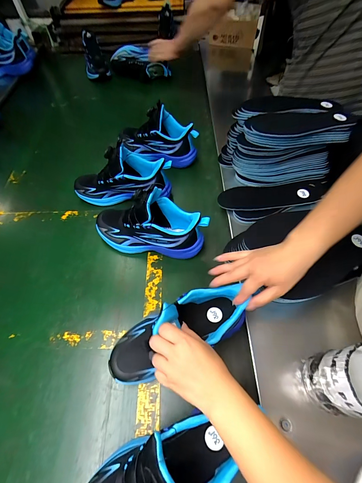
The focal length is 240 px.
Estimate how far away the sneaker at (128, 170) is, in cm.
57.9
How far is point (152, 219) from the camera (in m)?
0.457
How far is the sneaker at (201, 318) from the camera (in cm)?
37.1
